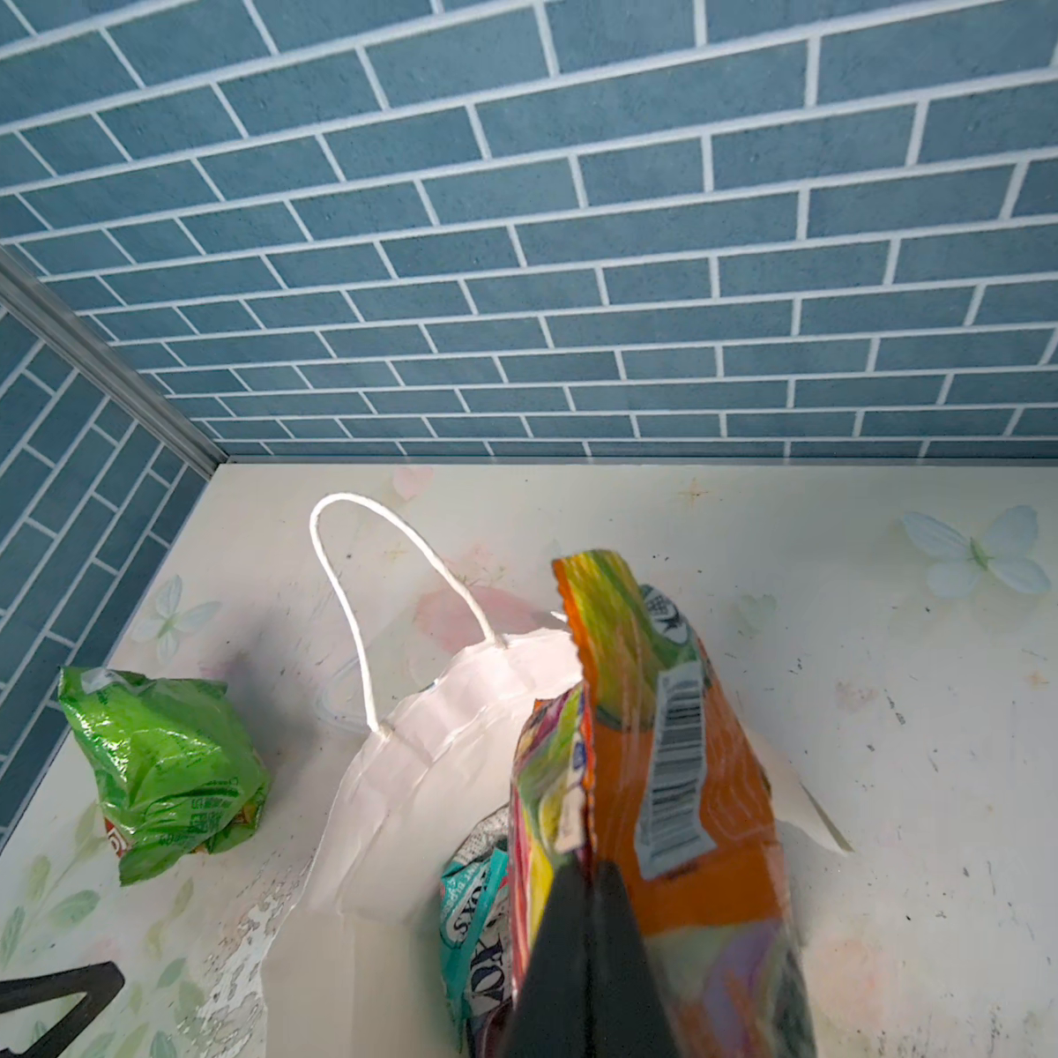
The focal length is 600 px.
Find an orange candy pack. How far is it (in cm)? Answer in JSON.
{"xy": [638, 777], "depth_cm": 9.9}
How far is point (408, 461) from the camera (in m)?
0.74
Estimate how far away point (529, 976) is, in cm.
6.7
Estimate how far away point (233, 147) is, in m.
0.47
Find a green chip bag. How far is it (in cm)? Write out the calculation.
Position in the image: (162, 740)
Endpoints: (142, 675), (200, 849)
Size in pixels = √((200 - 142)² + (849 - 675)²) = 183 px
Actual size ≈ 14.9 cm
Distance = focal length × actual size / size in pixels = 600 × 14.9 / 183 = 48.9 cm
